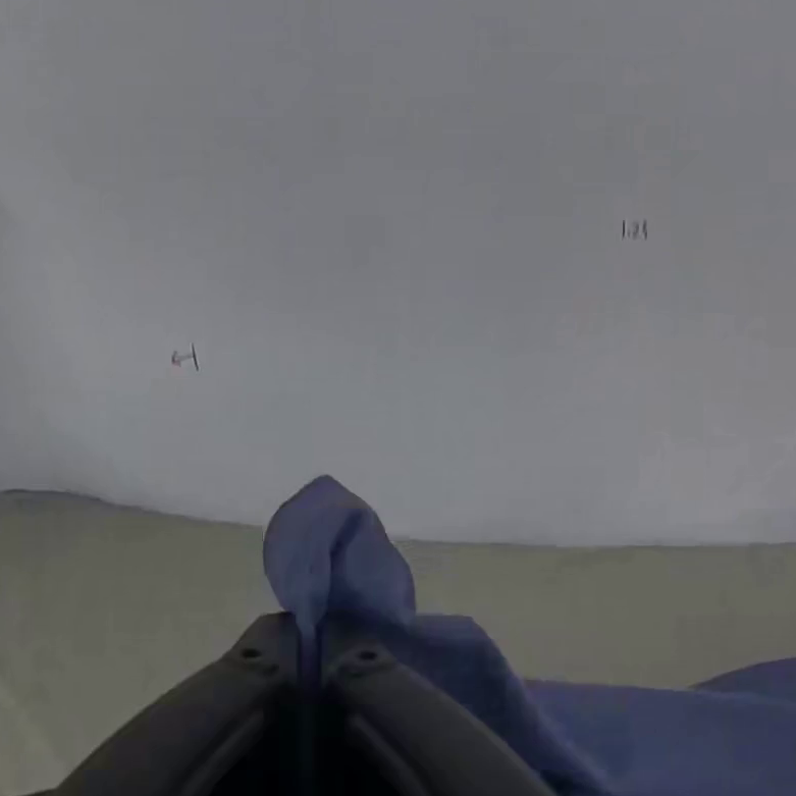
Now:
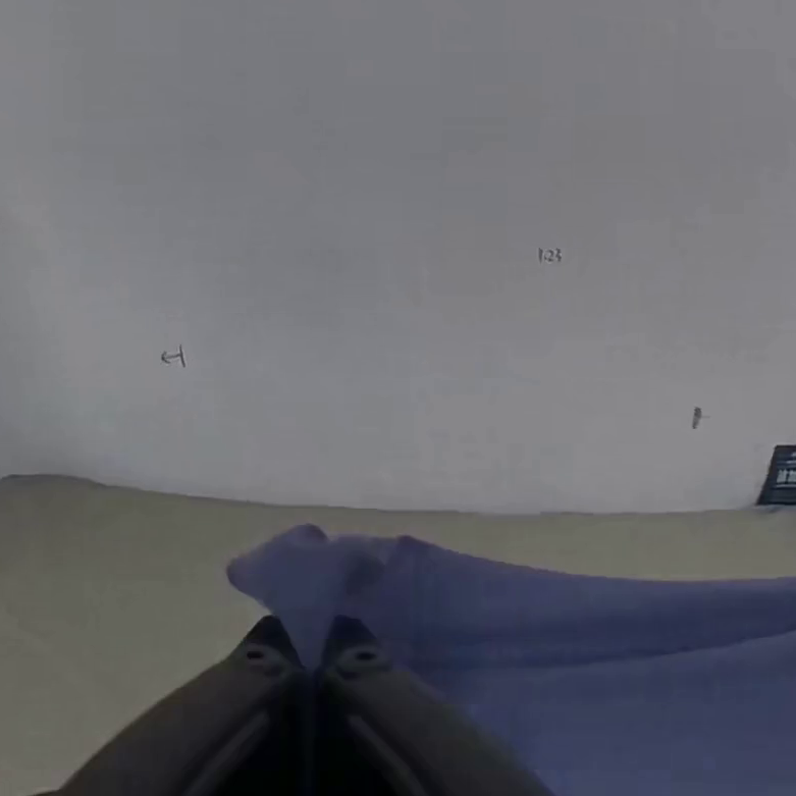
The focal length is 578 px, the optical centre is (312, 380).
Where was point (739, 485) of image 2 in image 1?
out of view
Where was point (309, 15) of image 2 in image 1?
out of view
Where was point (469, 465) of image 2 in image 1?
[535, 487]
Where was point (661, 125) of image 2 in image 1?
[751, 72]
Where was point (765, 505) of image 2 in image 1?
out of view
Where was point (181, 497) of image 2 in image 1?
[194, 521]
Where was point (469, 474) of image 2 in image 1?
[534, 498]
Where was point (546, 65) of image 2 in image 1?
[613, 0]
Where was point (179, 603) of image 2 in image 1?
[172, 650]
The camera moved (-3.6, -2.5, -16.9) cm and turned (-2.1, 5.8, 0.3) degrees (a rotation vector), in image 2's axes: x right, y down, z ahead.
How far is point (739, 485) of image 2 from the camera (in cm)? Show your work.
Match in image 1: out of view, so can't triangulate
Estimated depth ≈ 97.1 cm
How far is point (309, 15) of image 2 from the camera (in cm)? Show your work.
Match in image 1: out of view, so can't triangulate
Estimated depth ≈ 76.9 cm
